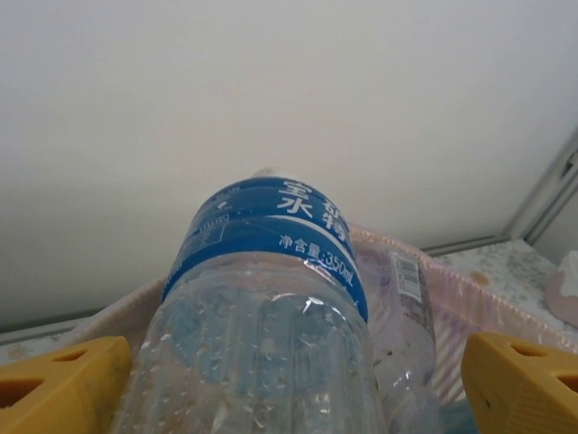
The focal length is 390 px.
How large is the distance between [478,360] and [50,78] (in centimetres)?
38.4

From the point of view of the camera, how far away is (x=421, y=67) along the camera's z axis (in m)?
0.530

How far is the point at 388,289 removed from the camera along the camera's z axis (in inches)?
7.35

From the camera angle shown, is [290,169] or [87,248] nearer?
[87,248]

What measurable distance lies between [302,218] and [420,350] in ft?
0.279

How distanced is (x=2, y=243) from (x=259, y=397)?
44.5 cm

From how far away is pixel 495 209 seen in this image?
35.64 inches

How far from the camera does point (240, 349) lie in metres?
0.079

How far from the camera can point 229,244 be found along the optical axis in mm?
105

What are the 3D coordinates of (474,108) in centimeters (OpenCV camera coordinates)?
(30.8, -18.0, 64.0)

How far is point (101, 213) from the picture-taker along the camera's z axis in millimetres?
436

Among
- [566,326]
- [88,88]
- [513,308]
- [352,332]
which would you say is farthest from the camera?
[566,326]

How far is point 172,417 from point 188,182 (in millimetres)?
416

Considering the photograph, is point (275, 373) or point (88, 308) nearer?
point (275, 373)

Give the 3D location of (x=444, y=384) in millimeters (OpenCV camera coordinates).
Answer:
(93, 100, 234)

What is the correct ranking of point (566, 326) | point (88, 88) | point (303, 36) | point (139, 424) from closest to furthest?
point (139, 424) < point (88, 88) < point (303, 36) < point (566, 326)

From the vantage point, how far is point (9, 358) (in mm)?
405

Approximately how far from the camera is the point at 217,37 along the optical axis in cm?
37.9

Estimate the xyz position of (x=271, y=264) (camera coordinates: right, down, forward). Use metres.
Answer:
(-0.004, 0.012, 0.099)

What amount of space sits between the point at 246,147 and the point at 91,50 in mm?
194

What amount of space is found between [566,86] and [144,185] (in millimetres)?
784

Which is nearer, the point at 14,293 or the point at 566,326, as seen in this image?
the point at 14,293

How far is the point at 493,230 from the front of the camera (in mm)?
969
